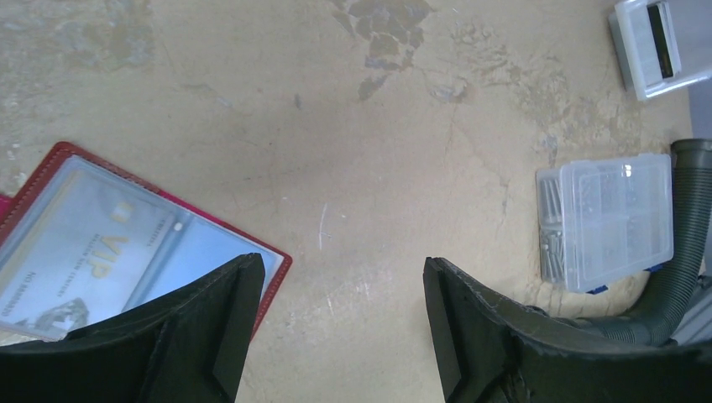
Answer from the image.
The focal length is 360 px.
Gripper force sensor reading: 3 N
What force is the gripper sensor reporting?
The gripper force sensor is reporting 3 N.

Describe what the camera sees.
The camera looks down on a worn, beige surface with two black gripper fingers at the bottom edge. A clear plastic sleeve with a dark red border and the letters VIP lies on the left. On the right are a clear plastic box, a dark ribbed hose and part of a pale grey object.

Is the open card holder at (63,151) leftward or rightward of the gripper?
left

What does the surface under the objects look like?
It is a beige, worn surface with grey stains and scuff marks.

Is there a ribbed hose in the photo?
Yes, there is.

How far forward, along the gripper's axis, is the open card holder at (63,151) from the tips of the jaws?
~8.1 centimetres

